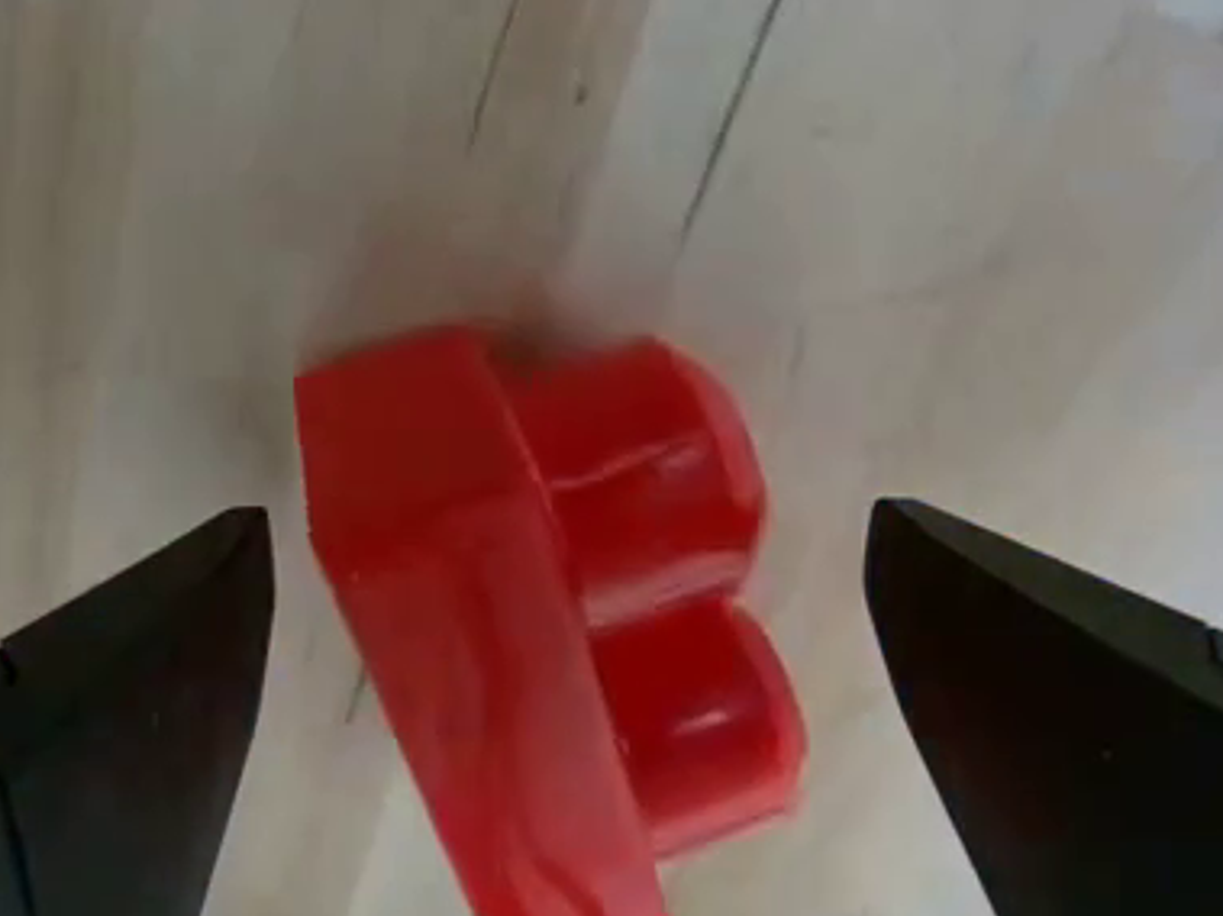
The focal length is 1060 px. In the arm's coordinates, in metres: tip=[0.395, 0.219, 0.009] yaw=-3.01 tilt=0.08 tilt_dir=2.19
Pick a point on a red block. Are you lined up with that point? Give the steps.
Red block: pixel (550, 630)
Spot straight below the gripper: (595, 562)
Gap right in the picture ≈ -0.007 m
Gap up in the picture ≈ 0.009 m, ignoring height (the point only appears below the landing spot because of the viewpoint)
Picture right, in the arm's axes = (cos(yaw), sin(yaw)) = (cos(-3.01), sin(-3.01)) = (-0.991, -0.131)
Picture up, in the arm's axes = (-sin(yaw), cos(yaw)) = (0.131, -0.991)
Move = gap right × picture right + gap up × picture up = -0.007 × (-0.991, -0.131) + 0.009 × (0.131, -0.991) = (0.008, -0.008) m
Goal = tip + move = (0.395, 0.219) + (0.008, -0.008) = (0.403, 0.211) m
Length of the move = √(0.008² + (-0.008)²) = 0.011 m
Lined up (within 0.02 m)? 0.011 < 0.02, so yes
